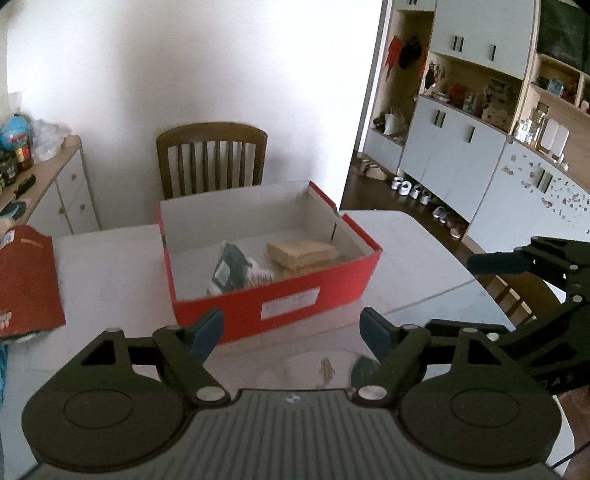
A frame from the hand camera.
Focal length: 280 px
**Question:** Please give distance of pixel (523, 253) from pixel (153, 120). Measure in millimetres.
**Answer:** 1166

**Question:** Please give distance of pixel (472, 113) from pixel (363, 355). Measure in millimetres.
**Answer:** 2556

**Question:** Please give distance of pixel (149, 256) from pixel (329, 72). Measure in millimetres.
**Answer:** 1069

**Question:** Please tell me the depth of pixel (149, 256) as seen from the camera. Measure in millimetres.
**Answer:** 449

**Question:** Can you tell how far pixel (363, 355) is from the camera (millimetres)?
**Answer:** 359

**Question:** depth of pixel (329, 72)
Measure in millimetres.
**Answer:** 1041

**Question:** Which has the lower depth value, pixel (118, 183) or pixel (472, 113)?
**Answer:** pixel (118, 183)

**Question:** Given 2000 mm, is pixel (153, 120) nearer the camera than that?
**Answer:** Yes.

